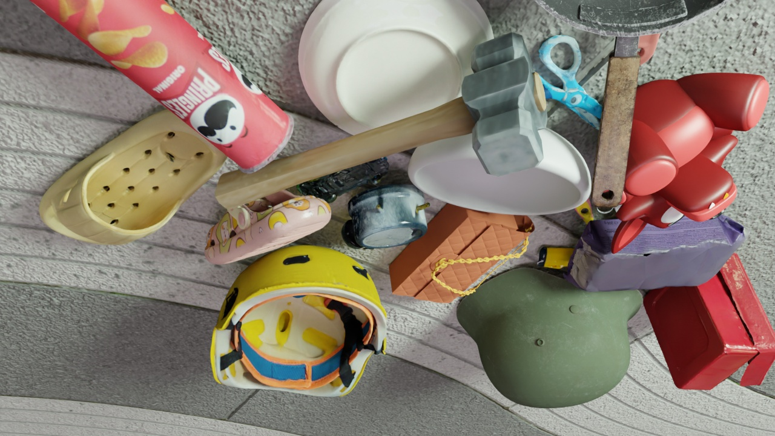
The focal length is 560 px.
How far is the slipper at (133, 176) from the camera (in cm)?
58.7
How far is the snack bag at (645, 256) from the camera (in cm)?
70.2
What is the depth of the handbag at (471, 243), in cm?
71.2
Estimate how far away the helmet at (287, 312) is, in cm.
70.4
